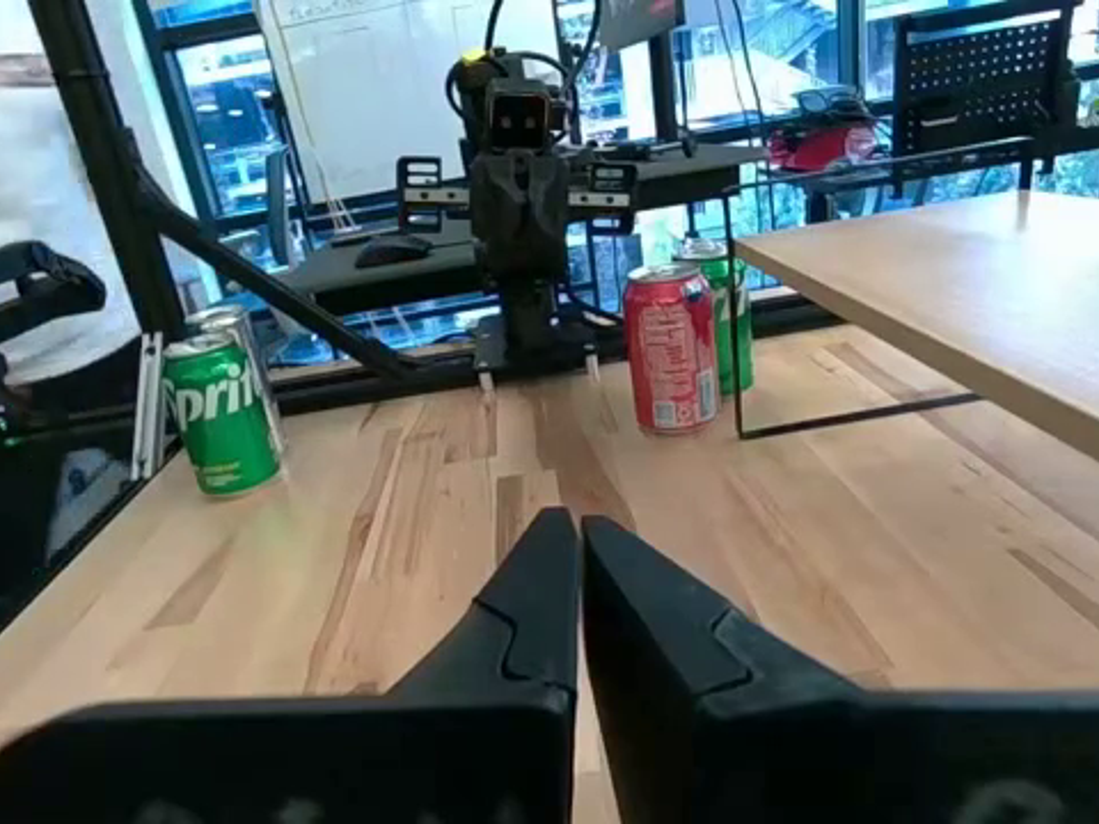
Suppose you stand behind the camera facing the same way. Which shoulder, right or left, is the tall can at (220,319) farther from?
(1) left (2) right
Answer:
2
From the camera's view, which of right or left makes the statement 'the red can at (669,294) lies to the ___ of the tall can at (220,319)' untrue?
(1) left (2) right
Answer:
1
